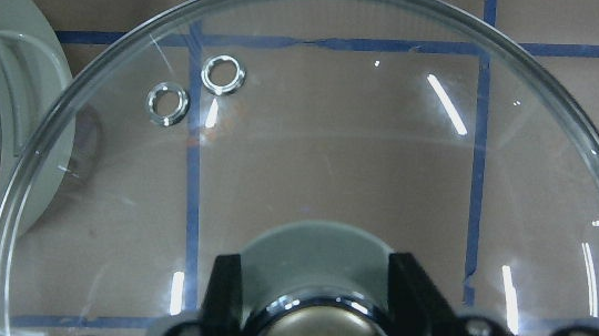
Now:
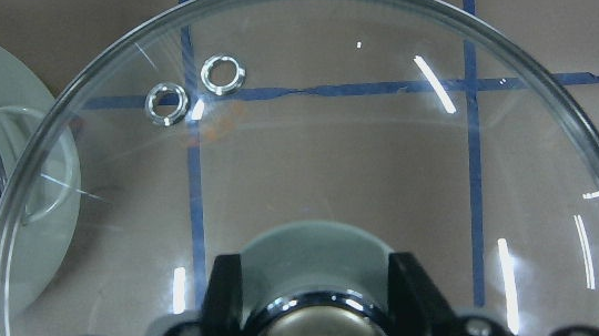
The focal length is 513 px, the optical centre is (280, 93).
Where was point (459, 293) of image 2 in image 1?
[451, 257]
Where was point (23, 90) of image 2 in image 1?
[21, 17]
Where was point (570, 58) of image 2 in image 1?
[591, 29]
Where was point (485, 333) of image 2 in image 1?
on the gripper
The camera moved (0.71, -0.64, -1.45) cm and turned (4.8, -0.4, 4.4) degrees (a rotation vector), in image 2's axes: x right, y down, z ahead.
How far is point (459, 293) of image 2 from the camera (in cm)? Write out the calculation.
Same point in image 1: (451, 257)
Lens distortion: small
Corrected for the turn = (451, 257) rotated by (-4.8, 0.4, -4.4) degrees = (474, 292)
Parallax in x = 474 - 459 = 15 px
Pixels from centre = 474 - 280 = 194 px
Depth = (focal length * move right - pixels from centre * move ahead) / parallax = (513 * 0.71 - 194 * (-1.45)) / 15 = (364.23 - (-281.3)) / 15 = 645.53 / 15 = 43.0 cm
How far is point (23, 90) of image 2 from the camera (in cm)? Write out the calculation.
Same point in image 1: (21, 17)
Lens distortion: small
Corrected for the turn = (21, 17) rotated by (-4.8, 0.4, -4.4) degrees = (24, 80)
Parallax in y = 80 - 90 = -10 px
Pixels from centre = 80 - 93 = -13 px
Depth = (focal length * move down - pixels from centre * move ahead) / parallax = (513 * (-0.64) - (-13) * (-1.45)) / (-10) = (-328.32 - 18.85) / (-10) = -347.17 / (-10) = 34.7 cm
